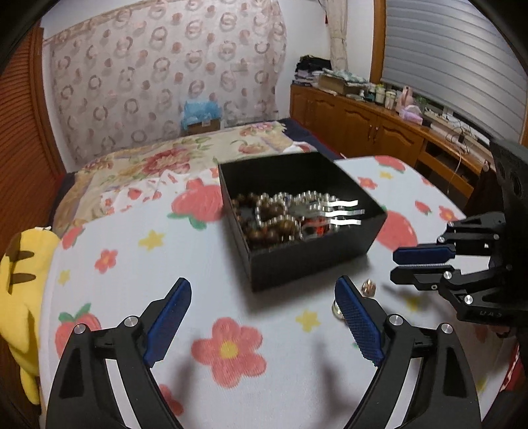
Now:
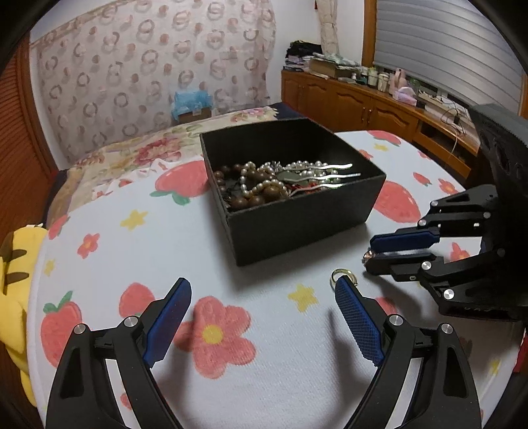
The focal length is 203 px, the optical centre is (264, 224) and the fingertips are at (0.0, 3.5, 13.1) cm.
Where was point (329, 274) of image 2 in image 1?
[331, 301]
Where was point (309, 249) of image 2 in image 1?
[315, 278]
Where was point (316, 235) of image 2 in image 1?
[322, 266]
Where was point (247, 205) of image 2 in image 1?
[262, 238]
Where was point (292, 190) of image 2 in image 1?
[302, 224]
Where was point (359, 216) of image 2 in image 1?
[361, 247]
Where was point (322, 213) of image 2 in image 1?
[329, 249]
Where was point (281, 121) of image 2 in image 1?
[294, 154]
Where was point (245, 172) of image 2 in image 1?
[260, 204]
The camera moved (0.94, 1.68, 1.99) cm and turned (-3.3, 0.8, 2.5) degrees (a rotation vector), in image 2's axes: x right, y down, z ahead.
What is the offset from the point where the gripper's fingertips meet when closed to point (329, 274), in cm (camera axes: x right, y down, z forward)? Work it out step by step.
Match in image 1: (331, 301)
Lens distortion: too large to triangulate
Depth by eye ≈ 14.5 cm
Right of the camera ≈ 4.9 cm
Down from the camera ≈ 3.8 cm
From the fingertips = (right, down, depth) − fingertips = (4.9, 3.8, 14.5) − (0.0, 3.5, 13.1) = (4.9, 0.3, 1.4) cm
Between the fingers? maybe
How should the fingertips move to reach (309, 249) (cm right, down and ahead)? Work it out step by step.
Match in image 1: (315, 278)
Lens distortion: too large to triangulate
Depth by eye ≈ 16.1 cm
Right of the camera ≈ 3.7 cm
Down from the camera ≈ 2.1 cm
From the fingertips = (right, down, depth) − fingertips = (3.7, 2.1, 16.1) − (0.0, 3.5, 13.1) = (3.7, -1.4, 3.0) cm
Between the fingers? no
